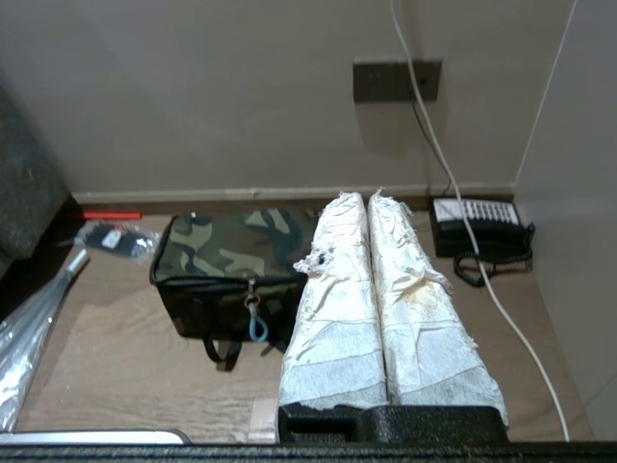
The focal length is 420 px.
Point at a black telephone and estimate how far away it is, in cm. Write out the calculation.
Pixel: (503, 235)
Edges: (434, 240), (529, 246)
Span in the image = √((529 − 434)² + (246 − 240)²) = 95 px
Actual span ≈ 21.6 cm
Depth = focal length × actual span ÷ span in the image = 420 × 21.6 ÷ 95 = 95.5 cm
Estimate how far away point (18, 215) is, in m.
0.894
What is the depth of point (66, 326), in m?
0.918
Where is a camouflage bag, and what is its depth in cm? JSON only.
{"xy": [229, 283], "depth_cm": 75.2}
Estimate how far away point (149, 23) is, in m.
0.778
